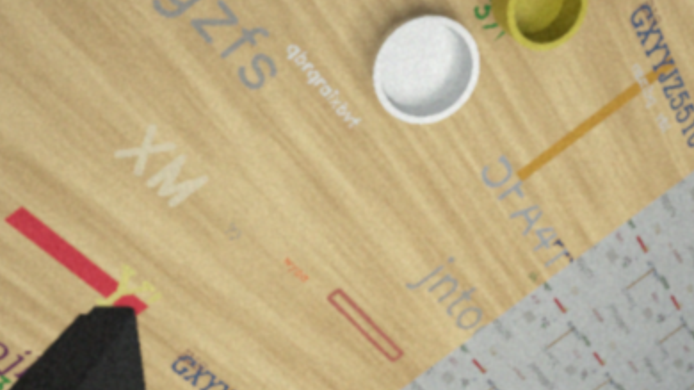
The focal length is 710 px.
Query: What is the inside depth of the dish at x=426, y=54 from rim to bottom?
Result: 1.0 cm.
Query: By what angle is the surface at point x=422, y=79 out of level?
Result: 0 degrees.
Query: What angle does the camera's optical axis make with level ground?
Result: 59 degrees.
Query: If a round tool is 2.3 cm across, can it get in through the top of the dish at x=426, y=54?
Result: Yes.
